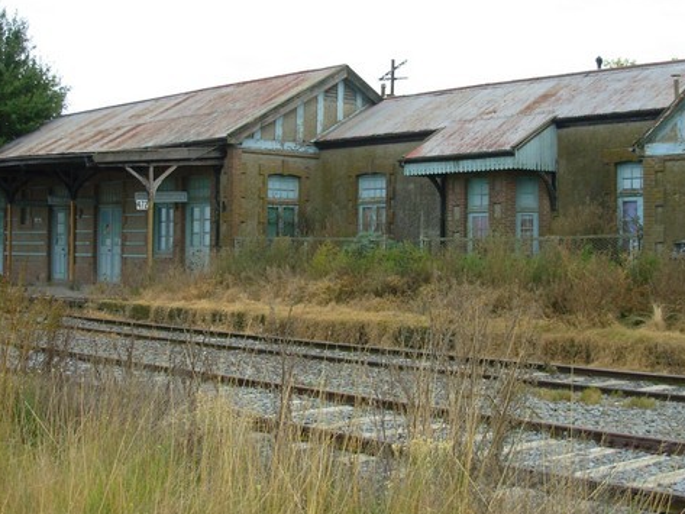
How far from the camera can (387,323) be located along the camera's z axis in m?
14.8

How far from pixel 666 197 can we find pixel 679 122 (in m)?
1.42

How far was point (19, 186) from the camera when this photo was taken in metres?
28.9

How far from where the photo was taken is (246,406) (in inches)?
345

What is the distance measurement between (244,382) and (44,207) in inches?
866

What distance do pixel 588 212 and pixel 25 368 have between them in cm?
1546

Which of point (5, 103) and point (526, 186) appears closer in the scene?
point (526, 186)

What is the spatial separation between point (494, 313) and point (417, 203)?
9881mm

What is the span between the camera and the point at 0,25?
115 feet

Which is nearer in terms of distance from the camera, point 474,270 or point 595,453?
point 595,453

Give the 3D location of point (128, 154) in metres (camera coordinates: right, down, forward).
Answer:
(-5.07, -2.43, 23.19)

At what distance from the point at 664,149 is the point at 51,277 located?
19.0 meters

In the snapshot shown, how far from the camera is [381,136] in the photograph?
25357mm

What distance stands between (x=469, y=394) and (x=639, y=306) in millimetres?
10579

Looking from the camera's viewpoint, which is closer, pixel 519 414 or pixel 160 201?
pixel 519 414

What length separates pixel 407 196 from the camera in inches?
973

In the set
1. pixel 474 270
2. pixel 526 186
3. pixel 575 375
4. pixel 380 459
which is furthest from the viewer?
pixel 526 186

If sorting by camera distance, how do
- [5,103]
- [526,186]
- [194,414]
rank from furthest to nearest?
1. [5,103]
2. [526,186]
3. [194,414]

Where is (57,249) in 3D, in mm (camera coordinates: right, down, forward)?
(-8601, -224, 29706)

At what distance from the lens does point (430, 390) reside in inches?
187

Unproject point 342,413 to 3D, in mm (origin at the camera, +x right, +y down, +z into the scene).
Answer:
(0, 1357, 8562)

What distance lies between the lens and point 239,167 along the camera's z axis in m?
24.6

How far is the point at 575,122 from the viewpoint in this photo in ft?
70.8
